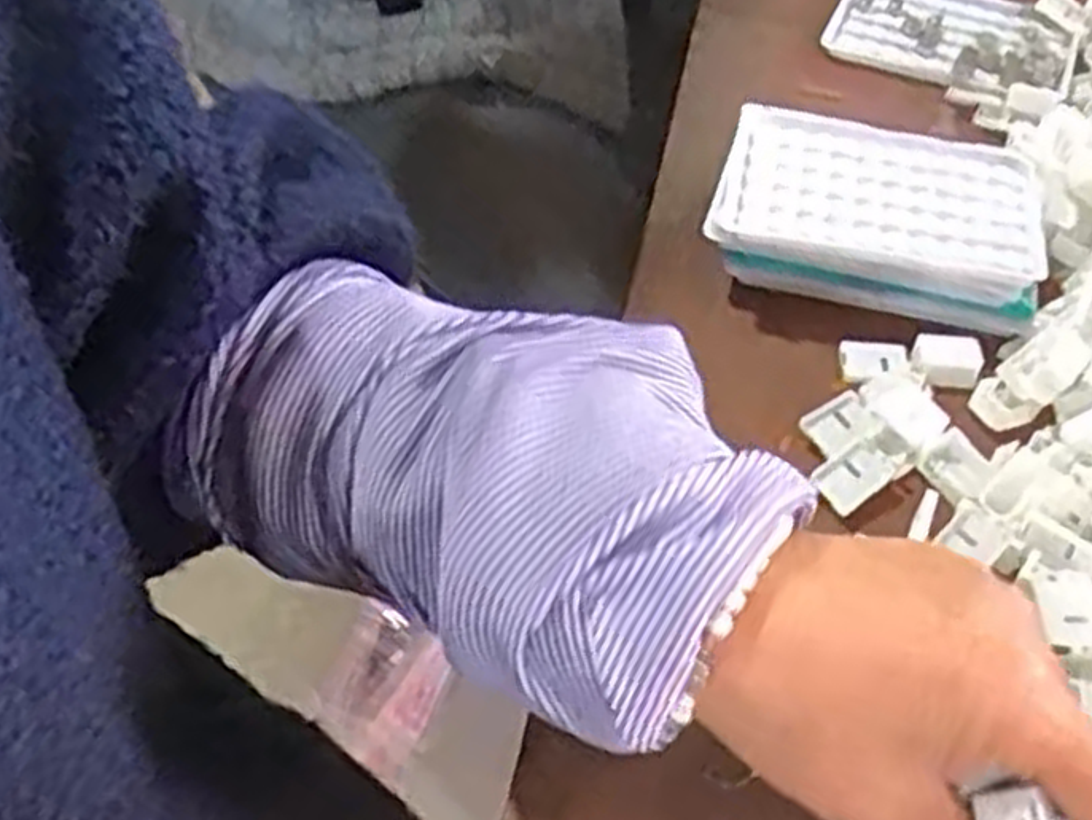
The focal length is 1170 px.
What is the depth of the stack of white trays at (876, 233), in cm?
49.7
